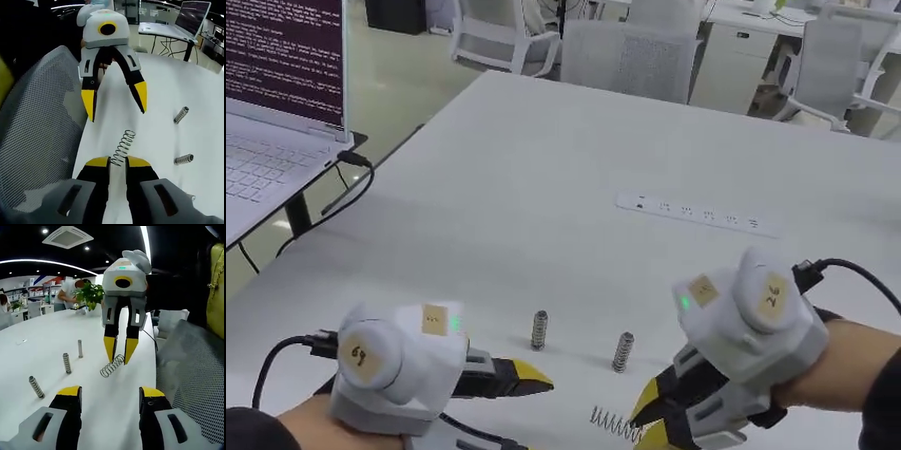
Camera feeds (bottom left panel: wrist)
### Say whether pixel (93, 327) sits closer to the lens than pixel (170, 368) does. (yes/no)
no

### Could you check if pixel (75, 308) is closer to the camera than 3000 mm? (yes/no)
yes

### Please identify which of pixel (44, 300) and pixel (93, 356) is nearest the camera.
pixel (93, 356)

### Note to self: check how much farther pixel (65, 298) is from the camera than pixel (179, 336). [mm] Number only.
1064

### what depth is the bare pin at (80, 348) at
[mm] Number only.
286

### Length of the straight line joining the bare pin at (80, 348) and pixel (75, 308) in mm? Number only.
1181

